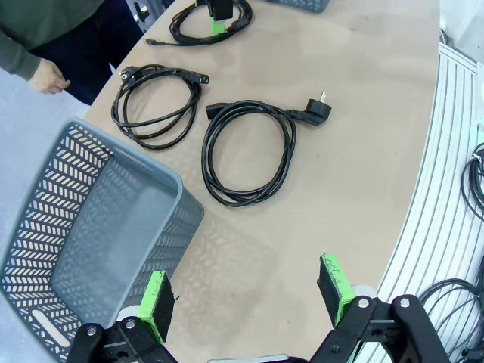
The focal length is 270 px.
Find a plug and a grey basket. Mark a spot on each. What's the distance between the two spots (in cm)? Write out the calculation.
Plug: pixel (316, 113), depth ≈ 38.3 cm
Grey basket: pixel (110, 217), depth ≈ 41.3 cm
Difference across the image ≈ 36.3 cm
Depth difference = 41.3 - 38.3 = 3.0 cm
Total distance = sqrt(difference across the image^2 + depth difference^2) = sqrt(36.3^2 + 3.0^2) = 36.4 cm
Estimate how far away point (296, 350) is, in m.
0.332
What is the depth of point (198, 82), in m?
0.420
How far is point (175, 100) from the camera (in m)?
0.454
